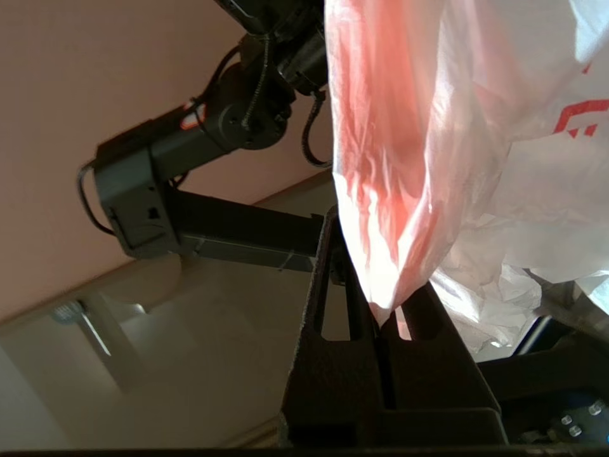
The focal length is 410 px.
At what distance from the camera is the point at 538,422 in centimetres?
37.6

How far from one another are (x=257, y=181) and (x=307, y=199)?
0.329 feet

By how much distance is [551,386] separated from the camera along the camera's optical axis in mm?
372

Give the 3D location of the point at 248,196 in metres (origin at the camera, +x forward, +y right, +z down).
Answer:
(0.711, -0.097, -0.056)

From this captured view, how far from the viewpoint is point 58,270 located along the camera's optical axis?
0.683m

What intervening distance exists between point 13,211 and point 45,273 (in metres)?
0.116

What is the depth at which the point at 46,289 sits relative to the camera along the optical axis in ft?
2.276

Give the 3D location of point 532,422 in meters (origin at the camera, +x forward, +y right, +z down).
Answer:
(0.372, 0.217, 0.185)

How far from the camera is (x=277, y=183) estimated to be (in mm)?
707

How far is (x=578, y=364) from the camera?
405 mm

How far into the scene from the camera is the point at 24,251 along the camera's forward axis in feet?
2.152

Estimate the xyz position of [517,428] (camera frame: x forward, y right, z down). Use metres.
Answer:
(0.367, 0.200, 0.188)

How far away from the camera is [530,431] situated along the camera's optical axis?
1.234ft

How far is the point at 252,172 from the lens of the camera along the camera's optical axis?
68.8cm
